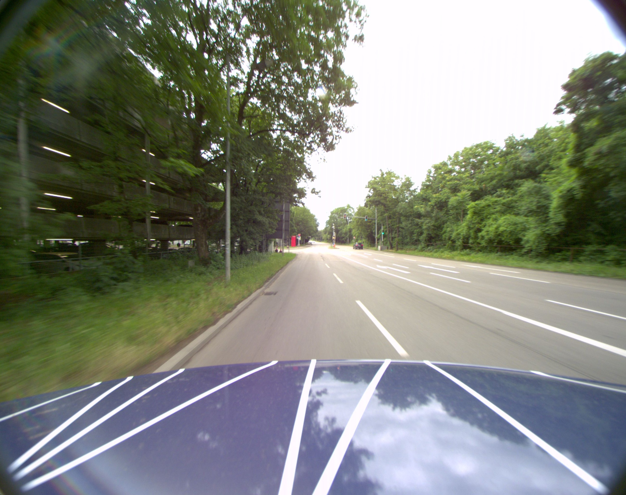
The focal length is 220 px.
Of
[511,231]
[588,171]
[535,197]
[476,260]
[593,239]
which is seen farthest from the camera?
[476,260]

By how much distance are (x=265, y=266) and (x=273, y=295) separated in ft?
15.3

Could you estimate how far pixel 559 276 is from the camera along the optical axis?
1023cm

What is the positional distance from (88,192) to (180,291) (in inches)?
495

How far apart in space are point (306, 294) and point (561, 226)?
15.7 meters

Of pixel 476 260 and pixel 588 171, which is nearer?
pixel 588 171

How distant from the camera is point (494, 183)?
21.8m

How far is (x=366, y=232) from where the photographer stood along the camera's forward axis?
2186 inches

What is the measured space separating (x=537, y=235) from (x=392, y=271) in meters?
10.1

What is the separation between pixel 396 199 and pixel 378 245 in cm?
1606

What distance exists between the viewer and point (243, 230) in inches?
551

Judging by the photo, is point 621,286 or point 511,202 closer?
point 621,286

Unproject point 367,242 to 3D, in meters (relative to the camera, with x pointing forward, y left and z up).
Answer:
(63.67, -15.35, 2.21)

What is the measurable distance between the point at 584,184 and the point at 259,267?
16.9 m

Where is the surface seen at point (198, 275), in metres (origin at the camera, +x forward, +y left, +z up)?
(9.82, 5.19, -1.15)

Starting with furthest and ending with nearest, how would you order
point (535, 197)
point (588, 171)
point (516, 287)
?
1. point (535, 197)
2. point (588, 171)
3. point (516, 287)

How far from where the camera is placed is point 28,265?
15.2 feet

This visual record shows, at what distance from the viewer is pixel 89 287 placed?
311 inches

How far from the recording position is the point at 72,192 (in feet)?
43.4

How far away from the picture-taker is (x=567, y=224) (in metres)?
12.7

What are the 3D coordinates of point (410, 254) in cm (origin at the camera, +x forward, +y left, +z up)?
(2796, -1227, -60)

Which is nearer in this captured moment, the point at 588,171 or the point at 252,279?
the point at 252,279

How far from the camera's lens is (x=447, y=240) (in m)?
25.1
